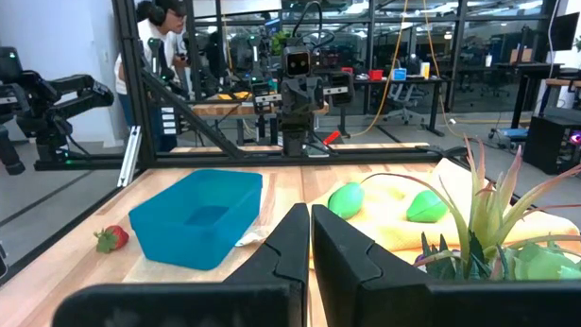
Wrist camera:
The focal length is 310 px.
| nearest pick (the point at <569, 165>, the point at <405, 26>) | point at <569, 165> |
| the point at <177, 191> distance to camera (centimeters) | 48.0 |
| additional distance the point at <29, 28> beyond the point at <558, 262> (centimeters) | 329.6 |
| foreground pick, the point at <117, 178> vs the point at <197, 266> | point at <197, 266> |
